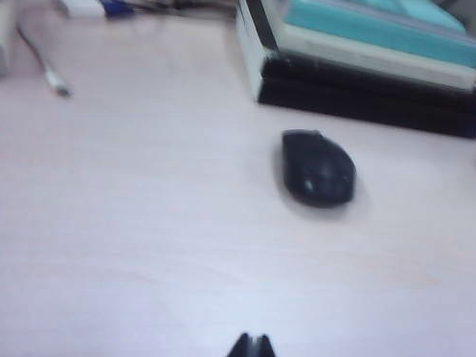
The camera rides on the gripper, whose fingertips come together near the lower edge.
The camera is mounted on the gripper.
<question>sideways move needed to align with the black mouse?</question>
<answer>Right by 2.3 centimeters.</answer>
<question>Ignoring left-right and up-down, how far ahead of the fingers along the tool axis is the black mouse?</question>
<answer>23.3 centimeters.</answer>
